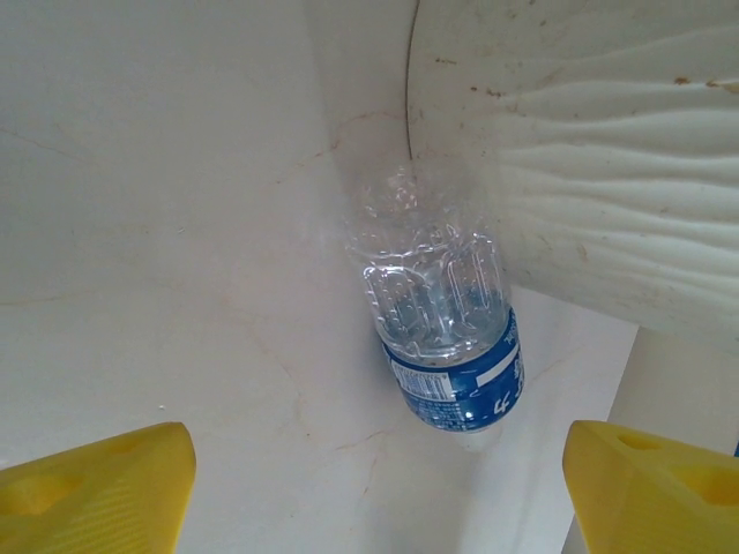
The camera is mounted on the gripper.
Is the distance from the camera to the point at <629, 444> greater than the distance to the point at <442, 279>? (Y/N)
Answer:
N.
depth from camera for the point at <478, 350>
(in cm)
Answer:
It's 19.2cm away.
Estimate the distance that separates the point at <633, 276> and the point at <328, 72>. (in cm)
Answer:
Just about 14.1cm.
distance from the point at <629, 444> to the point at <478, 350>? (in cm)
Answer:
My estimate is 11.3cm.
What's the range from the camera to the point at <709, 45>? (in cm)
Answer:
11.8cm, roughly.
